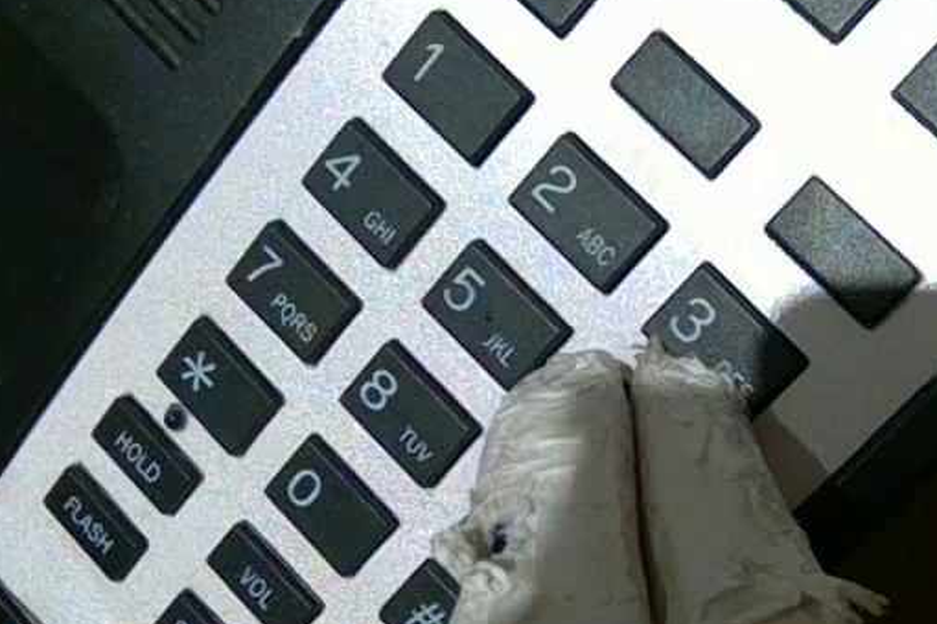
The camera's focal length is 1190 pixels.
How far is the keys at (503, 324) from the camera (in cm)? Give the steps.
Physical size ≈ 1.5 cm
Opposite edges: (449, 269), (541, 362)
Size in the image = √((541 - 449)² + (362 - 269)²) = 131 px
Depth = focal length · physical size / size in the image = 1190 · 1.5 / 131 = 13.6 cm
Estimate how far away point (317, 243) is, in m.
0.140
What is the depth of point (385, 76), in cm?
13.3
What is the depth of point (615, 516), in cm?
9.7
